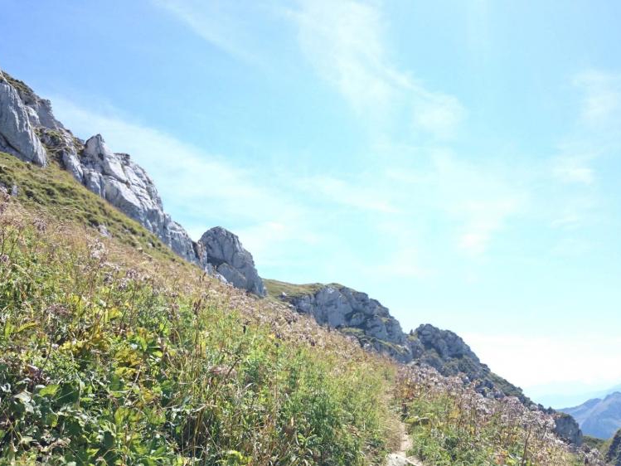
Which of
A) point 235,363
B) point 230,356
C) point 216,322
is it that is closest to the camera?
point 235,363

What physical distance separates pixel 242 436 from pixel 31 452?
2.58 meters

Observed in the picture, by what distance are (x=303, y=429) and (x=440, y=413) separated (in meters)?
6.58

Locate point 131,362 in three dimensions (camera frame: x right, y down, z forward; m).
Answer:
(-2.26, 1.63, 5.07)

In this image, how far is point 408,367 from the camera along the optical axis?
55.3 feet

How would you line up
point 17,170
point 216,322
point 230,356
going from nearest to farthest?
1. point 230,356
2. point 216,322
3. point 17,170

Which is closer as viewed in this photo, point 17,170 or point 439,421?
point 439,421

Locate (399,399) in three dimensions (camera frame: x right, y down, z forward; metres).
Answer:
(2.88, 5.42, 13.33)

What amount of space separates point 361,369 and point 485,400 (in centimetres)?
378

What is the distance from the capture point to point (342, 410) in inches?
296

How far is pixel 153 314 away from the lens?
6.83 m

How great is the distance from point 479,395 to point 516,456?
372 centimetres

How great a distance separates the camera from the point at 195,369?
5512 millimetres

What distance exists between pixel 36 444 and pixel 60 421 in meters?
0.29

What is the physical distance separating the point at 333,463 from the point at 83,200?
211 feet

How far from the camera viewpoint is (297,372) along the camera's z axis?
726cm

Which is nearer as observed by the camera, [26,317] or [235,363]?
[26,317]

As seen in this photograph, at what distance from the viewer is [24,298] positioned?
542 centimetres

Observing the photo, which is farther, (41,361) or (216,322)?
(216,322)

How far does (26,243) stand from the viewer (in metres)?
7.53

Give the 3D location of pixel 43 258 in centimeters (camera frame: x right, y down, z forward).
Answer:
(-461, 44, 691)

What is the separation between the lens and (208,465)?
475 cm

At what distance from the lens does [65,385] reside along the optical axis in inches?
159
